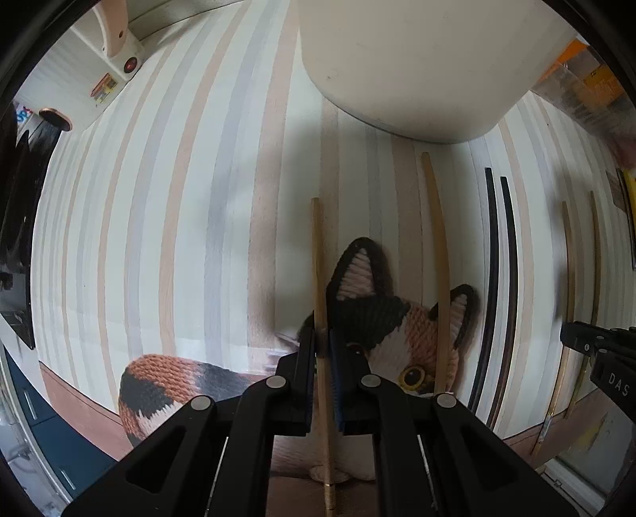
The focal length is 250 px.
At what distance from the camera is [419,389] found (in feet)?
0.411

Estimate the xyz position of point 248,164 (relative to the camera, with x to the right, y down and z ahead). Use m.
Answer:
(-0.044, -0.065, 0.134)

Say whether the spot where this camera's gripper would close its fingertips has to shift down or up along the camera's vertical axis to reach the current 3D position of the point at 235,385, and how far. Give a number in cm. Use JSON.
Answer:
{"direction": "down", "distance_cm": 3.5}

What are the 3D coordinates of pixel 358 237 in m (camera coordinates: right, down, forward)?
(0.021, -0.018, 0.130)

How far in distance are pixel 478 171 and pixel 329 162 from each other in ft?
0.334

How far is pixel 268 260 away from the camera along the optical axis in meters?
0.131

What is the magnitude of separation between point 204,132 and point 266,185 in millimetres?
69

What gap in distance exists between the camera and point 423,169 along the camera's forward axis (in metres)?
0.130

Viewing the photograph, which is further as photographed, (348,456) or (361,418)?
(348,456)

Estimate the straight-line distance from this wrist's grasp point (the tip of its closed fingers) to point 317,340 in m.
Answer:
0.006

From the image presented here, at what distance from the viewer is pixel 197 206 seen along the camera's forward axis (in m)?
0.134

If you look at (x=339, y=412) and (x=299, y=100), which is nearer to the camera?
(x=339, y=412)

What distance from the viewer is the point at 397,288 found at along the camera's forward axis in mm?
128

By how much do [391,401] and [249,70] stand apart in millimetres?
226

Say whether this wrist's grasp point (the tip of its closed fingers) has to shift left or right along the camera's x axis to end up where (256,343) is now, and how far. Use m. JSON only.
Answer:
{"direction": "left", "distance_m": 0.036}

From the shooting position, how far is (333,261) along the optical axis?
13.0cm

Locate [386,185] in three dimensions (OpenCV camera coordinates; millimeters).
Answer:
(38, -49, 131)

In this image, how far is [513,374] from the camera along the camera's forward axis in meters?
0.123

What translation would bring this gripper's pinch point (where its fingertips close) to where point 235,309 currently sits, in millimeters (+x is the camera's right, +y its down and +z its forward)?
(-48, -12, 0)

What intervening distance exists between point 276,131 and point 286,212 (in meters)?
0.056

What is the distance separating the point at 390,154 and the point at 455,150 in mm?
49

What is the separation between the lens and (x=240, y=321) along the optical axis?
13.1 centimetres

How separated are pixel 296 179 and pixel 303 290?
6.3 centimetres

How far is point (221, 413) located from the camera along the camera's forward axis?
0.063 m
